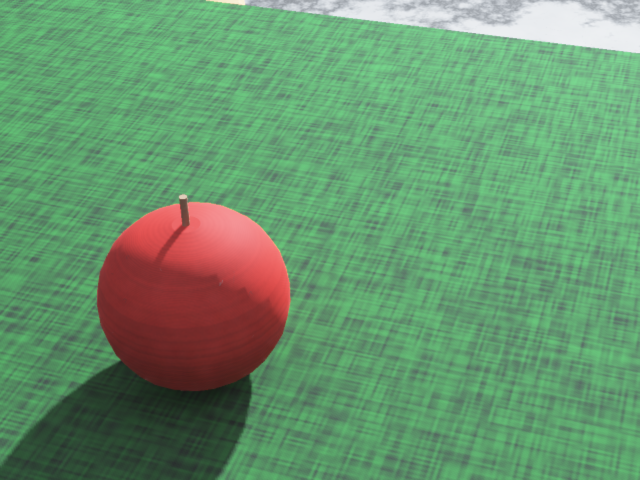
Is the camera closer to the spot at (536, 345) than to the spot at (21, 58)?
yes

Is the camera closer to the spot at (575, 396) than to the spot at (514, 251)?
yes

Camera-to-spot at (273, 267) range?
35.2 cm

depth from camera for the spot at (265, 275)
34.7 cm

